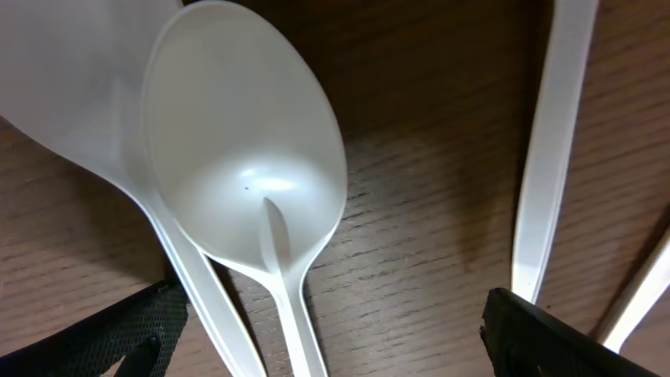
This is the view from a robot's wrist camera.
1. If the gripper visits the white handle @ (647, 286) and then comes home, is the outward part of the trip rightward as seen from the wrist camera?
yes
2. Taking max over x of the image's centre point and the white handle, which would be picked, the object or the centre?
the object
